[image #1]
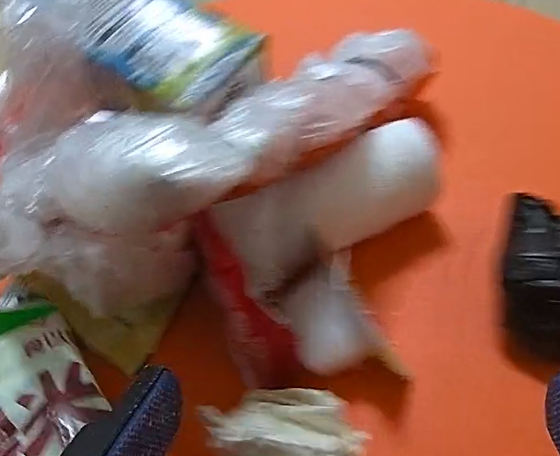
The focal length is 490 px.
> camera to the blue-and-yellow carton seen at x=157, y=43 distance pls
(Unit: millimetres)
139
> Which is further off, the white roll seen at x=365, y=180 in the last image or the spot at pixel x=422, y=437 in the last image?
white roll seen at x=365, y=180 in the last image
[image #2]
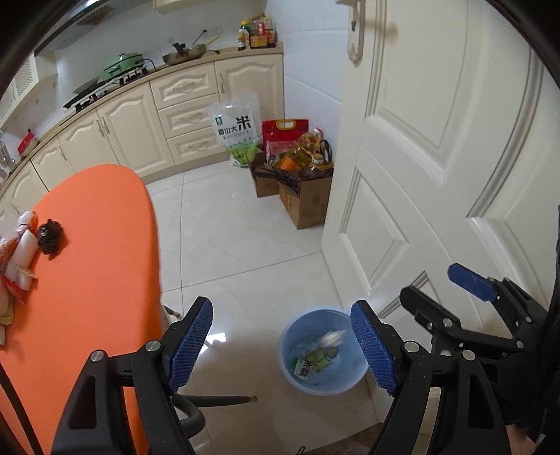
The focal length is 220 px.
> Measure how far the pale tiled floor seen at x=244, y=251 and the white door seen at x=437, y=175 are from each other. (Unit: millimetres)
921
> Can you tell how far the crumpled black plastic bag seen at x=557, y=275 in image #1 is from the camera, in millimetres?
117
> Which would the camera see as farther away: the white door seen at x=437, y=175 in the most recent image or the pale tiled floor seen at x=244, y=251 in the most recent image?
pale tiled floor
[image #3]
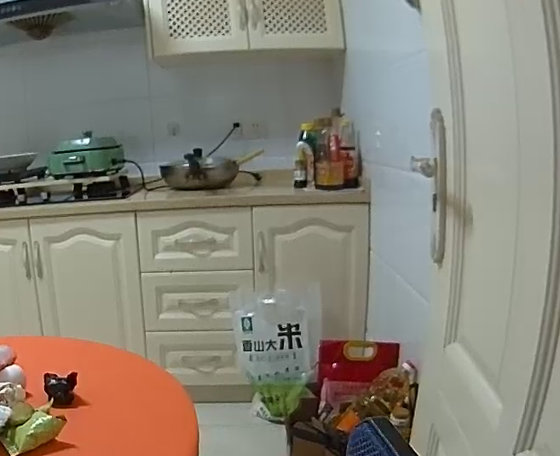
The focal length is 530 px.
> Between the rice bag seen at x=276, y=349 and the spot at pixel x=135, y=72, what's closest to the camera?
rice bag seen at x=276, y=349
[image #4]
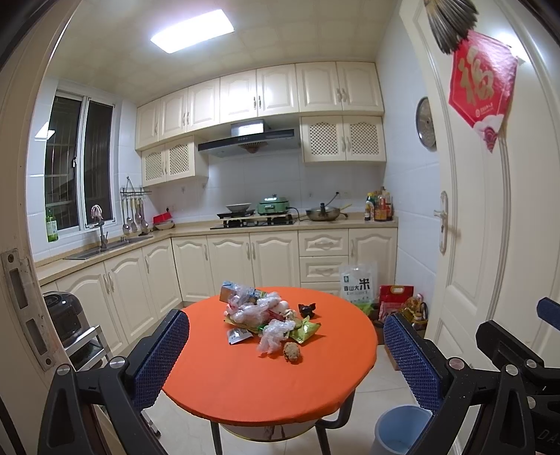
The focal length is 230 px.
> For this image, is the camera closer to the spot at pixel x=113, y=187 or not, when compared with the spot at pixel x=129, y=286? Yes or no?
no
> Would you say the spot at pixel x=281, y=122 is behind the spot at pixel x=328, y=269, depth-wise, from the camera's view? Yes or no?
yes
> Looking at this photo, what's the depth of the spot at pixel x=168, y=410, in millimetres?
958
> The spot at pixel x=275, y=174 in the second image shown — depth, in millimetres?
1054
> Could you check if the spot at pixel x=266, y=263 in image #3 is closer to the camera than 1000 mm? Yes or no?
no
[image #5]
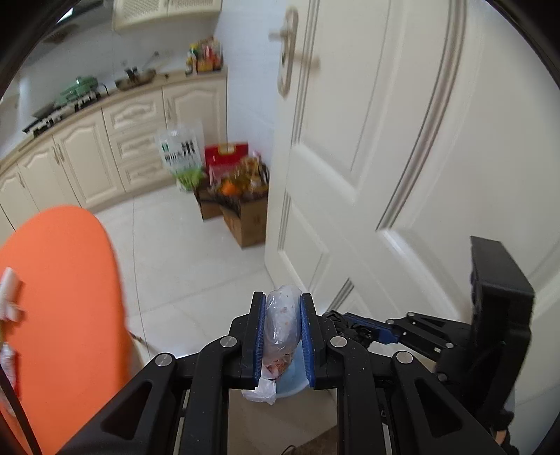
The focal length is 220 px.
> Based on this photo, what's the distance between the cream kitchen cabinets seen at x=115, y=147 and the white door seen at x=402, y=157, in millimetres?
1711
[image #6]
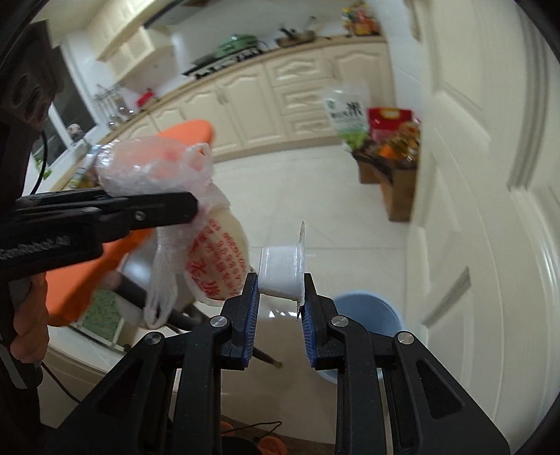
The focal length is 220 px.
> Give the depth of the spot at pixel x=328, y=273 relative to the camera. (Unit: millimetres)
866
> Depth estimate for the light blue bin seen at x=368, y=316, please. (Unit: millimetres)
576
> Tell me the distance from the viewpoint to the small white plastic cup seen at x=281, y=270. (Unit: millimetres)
110
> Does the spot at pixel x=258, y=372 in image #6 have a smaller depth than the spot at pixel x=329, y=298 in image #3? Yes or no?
yes
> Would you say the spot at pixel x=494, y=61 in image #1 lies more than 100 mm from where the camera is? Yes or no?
yes
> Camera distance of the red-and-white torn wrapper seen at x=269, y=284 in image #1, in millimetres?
141
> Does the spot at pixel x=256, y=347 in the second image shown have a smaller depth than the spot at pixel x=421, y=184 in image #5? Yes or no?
no
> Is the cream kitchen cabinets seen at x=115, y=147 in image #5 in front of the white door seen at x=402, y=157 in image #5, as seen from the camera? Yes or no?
no
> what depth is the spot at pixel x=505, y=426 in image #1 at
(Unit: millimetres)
118
